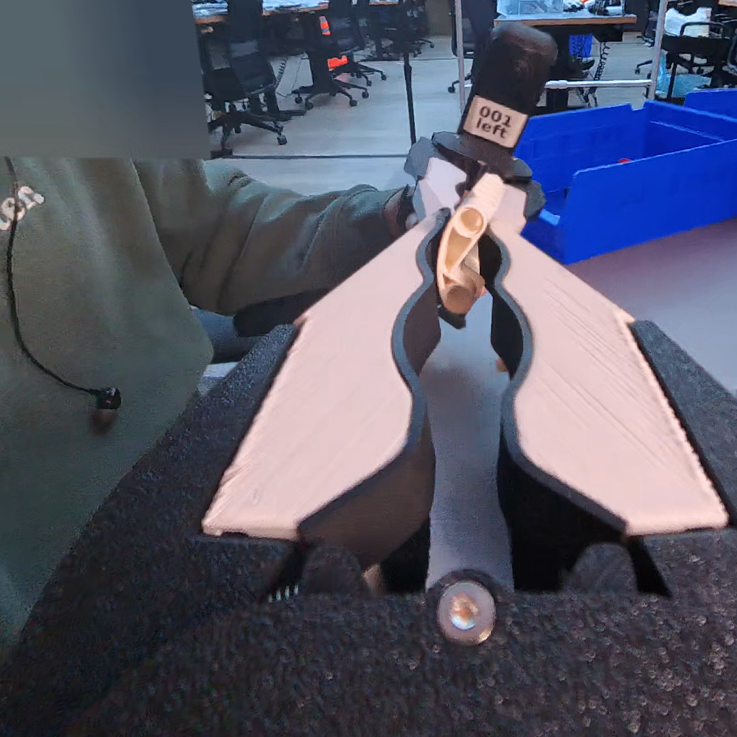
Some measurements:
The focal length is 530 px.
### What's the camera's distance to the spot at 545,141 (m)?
Roughly 0.612 m from the viewpoint.

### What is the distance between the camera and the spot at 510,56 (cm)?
I'd estimate 29.3 cm.

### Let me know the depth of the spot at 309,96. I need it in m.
It's roughly 4.614 m from the lens.

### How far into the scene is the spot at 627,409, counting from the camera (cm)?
Somewhere near 7.5 cm.

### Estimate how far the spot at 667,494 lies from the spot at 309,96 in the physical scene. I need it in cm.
~521.7 cm

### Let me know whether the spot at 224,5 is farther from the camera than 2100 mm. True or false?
True.

